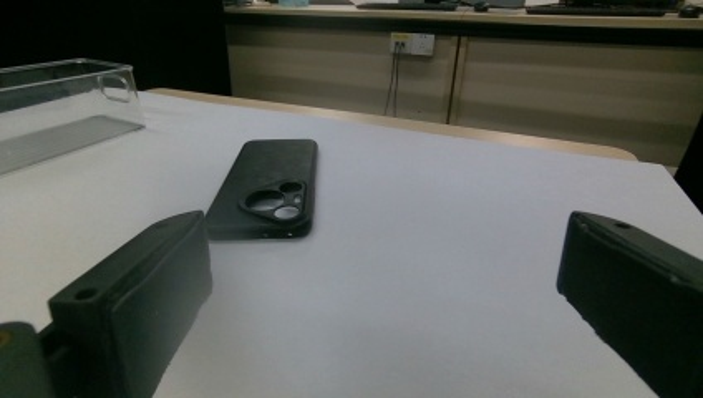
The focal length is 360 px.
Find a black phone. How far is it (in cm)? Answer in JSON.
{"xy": [264, 188], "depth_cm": 28.6}
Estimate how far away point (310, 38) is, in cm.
154.9
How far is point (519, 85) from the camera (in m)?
1.373
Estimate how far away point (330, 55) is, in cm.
155.4
